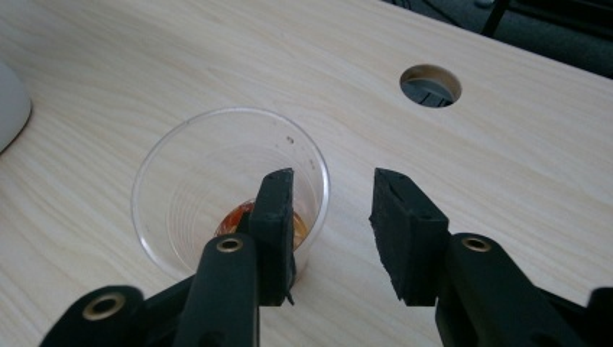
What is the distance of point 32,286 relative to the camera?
0.19 meters

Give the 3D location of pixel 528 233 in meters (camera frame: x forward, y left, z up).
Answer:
(0.193, -0.138, -0.037)

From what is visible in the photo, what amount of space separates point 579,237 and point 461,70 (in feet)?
0.50

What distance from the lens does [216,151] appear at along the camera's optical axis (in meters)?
0.14

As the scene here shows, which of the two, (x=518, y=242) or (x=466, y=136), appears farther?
(x=466, y=136)

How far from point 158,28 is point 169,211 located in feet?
0.84

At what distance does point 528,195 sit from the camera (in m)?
0.21

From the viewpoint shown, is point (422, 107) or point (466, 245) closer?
point (466, 245)

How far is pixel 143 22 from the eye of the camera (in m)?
0.32

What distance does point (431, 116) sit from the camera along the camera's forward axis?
0.24 m

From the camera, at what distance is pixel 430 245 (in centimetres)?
7.7

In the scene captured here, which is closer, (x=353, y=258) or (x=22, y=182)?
(x=353, y=258)

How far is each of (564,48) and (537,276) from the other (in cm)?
137.1

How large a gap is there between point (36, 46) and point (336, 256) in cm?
34.3

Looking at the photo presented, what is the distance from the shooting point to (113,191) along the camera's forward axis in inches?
8.57

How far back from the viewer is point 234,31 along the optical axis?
302mm

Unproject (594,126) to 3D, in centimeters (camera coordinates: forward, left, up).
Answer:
(23.3, -21.5, 3.5)

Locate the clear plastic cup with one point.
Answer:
(230, 195)
